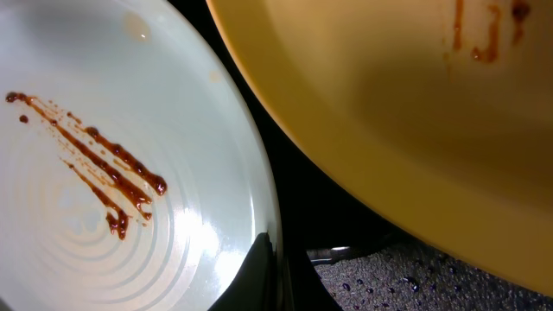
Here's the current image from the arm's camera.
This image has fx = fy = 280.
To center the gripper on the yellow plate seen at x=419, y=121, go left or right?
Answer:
right
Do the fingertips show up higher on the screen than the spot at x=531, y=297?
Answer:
yes
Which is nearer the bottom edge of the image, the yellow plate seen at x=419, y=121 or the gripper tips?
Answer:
the gripper tips
